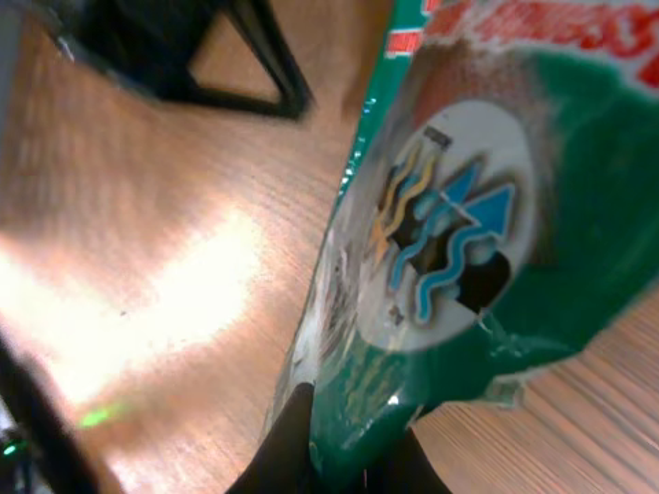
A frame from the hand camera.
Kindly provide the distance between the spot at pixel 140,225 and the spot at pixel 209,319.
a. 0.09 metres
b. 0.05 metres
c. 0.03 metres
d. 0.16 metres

a. 0.09 metres

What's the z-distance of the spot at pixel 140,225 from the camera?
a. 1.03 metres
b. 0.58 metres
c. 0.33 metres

c. 0.33 metres

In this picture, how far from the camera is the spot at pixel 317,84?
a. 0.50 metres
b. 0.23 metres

b. 0.23 metres

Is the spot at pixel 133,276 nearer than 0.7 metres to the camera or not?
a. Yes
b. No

a. Yes

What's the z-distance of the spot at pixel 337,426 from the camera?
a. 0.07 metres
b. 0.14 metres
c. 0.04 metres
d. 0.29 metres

a. 0.07 metres

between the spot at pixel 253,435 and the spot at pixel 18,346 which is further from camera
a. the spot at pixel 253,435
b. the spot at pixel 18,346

b. the spot at pixel 18,346

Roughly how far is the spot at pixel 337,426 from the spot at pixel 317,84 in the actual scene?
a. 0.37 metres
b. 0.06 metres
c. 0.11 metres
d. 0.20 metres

d. 0.20 metres

